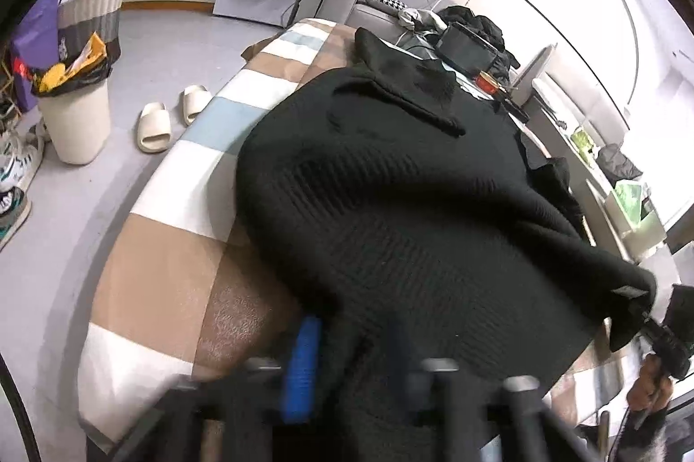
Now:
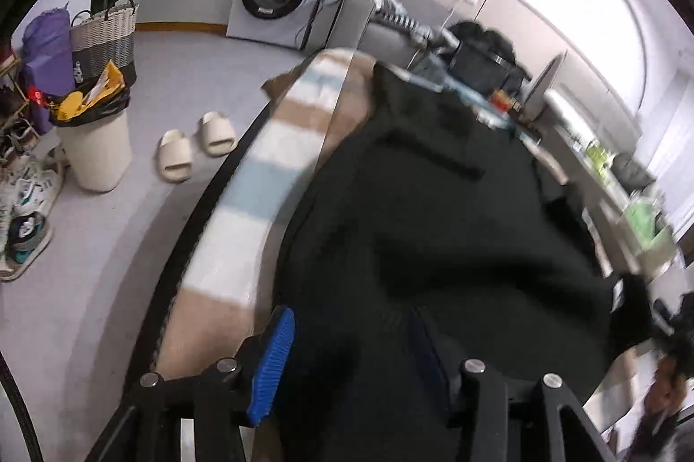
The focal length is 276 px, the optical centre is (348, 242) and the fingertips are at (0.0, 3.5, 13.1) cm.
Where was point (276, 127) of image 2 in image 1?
[249, 76]
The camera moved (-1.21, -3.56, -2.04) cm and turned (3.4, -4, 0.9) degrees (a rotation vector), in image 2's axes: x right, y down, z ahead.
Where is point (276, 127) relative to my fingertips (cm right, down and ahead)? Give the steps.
Same point in image 1: (249, 76)
Lens distortion: too large to triangulate
Depth by eye ≈ 28.6 cm
Right of the camera ≈ -8.2 cm
Down from the camera ≈ -13.1 cm
From the fingertips = (right, down, depth) − fingertips = (-8.2, -13.1, 28.6) − (0.0, 3.5, 13.1) = (-8.2, -16.6, 15.5) cm
Is that point where the fingertips would close? no
